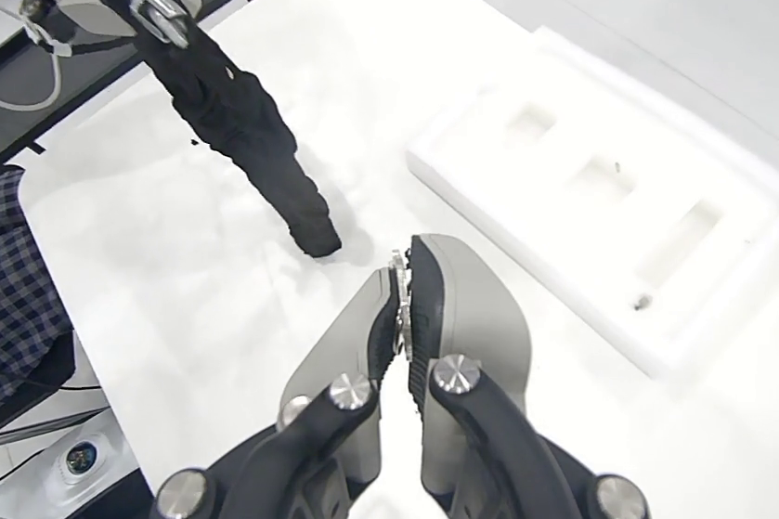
physical length of the white foam tray (metres): 0.30
